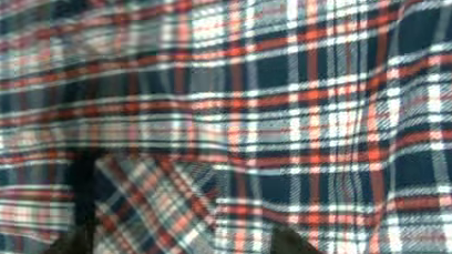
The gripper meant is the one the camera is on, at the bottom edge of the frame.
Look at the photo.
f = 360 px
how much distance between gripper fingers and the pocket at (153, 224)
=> Around 182 mm to the pocket at (153, 224).
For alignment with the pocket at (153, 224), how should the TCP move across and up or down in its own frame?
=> It's 27 mm left and 117 mm down.
